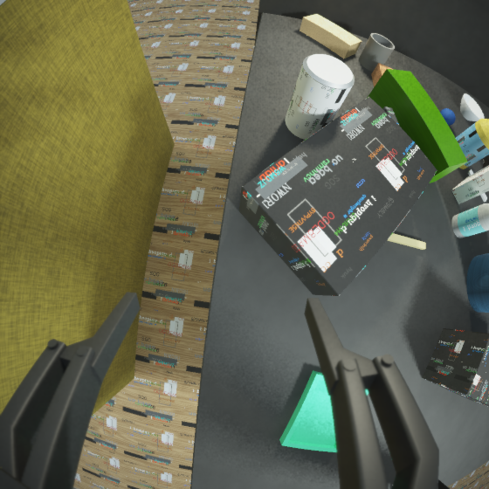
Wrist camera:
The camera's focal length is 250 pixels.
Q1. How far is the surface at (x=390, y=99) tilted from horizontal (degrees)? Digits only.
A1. 90

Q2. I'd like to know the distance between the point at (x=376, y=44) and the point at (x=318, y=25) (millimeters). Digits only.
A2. 131

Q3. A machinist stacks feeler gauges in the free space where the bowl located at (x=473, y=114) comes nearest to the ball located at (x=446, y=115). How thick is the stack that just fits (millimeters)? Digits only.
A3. 97

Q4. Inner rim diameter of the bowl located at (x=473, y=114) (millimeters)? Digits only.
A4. 77

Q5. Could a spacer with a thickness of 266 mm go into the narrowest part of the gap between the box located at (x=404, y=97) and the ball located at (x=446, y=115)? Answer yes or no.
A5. no

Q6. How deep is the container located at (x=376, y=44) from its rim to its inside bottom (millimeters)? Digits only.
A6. 73

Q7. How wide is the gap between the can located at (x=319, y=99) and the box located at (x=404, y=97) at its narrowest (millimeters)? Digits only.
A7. 121

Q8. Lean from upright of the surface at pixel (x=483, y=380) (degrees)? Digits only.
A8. 90

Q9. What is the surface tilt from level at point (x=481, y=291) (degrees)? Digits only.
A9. 89

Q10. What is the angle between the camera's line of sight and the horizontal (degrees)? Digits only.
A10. 79

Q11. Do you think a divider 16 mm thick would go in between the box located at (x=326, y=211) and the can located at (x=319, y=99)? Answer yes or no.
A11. no

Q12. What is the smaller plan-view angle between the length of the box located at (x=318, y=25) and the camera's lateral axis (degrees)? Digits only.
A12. 47

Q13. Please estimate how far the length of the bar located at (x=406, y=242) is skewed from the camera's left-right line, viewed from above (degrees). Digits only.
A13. 10

